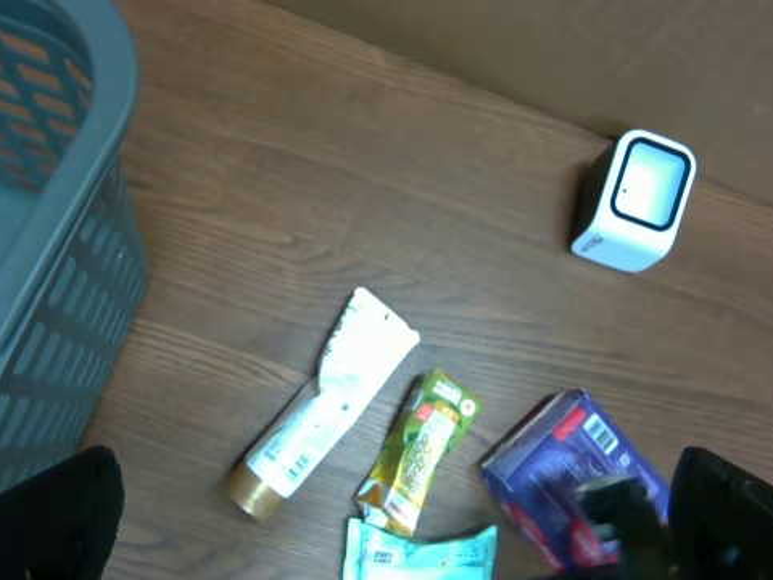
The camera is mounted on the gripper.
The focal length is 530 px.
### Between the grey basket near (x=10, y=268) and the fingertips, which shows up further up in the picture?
the grey basket near (x=10, y=268)

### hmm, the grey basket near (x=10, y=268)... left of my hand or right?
left

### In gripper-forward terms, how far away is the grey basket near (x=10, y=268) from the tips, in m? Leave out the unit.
0.109

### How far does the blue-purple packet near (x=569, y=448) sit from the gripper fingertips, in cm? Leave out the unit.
40.4

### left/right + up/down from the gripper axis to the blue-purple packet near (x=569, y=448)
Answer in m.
right: 0.158, then down: 0.249

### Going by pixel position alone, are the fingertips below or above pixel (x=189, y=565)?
above

